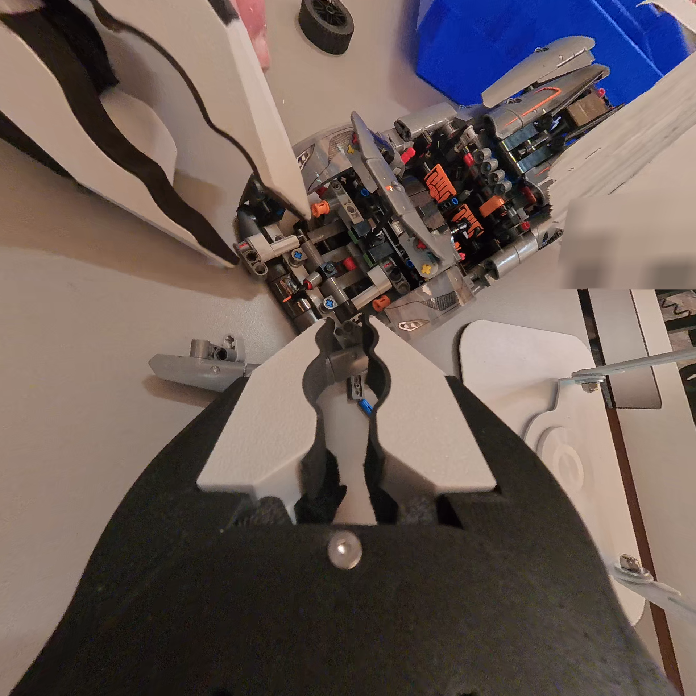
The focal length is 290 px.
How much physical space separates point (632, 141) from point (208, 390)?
0.717 feet

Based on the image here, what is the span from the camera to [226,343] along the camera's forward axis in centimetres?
14.7

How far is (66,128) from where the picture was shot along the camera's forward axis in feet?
0.324

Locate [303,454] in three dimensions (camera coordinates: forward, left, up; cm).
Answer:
(6.9, 1.1, -2.5)

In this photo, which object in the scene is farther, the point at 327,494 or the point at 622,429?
the point at 622,429

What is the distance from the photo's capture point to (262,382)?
0.091 m

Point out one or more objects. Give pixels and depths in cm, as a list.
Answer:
- white base plate [527, 376]: 23.7 cm
- blue bin [508, 49]: 24.6 cm
- black wheel [326, 26]: 22.0 cm

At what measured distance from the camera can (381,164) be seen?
0.134 meters

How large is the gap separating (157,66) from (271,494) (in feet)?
0.809

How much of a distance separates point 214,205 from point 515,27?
0.914ft

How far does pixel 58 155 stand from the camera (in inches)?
4.11

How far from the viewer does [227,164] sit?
0.178 metres

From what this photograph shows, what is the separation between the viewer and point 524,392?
23.1 cm

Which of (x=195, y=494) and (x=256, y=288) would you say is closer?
(x=195, y=494)

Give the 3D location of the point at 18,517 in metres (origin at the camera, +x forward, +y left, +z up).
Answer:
(0.109, 0.123, -0.063)

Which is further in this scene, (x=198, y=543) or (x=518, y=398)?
(x=518, y=398)

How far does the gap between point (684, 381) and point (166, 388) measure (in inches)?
50.25

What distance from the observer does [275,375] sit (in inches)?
3.70
